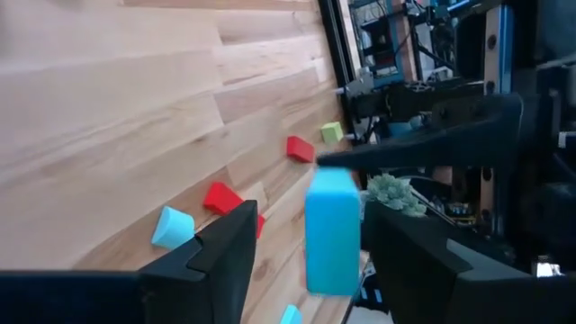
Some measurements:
Prompt: Relative to my gripper, is the red block near x=222, y=201 on the left or the right?
Response: left

Prompt: What would it take, sideways and vertically, for the arm to point at the small teal block near x=175, y=226? Roughly is fine. Write numbers in words.
Response: left: twelve centimetres; down: nine centimetres

Prompt: Give the along-axis distance from the fingertip plane to the small teal block near x=175, y=226. Roughly is fine. Write numbers in words.
Response: fourteen centimetres

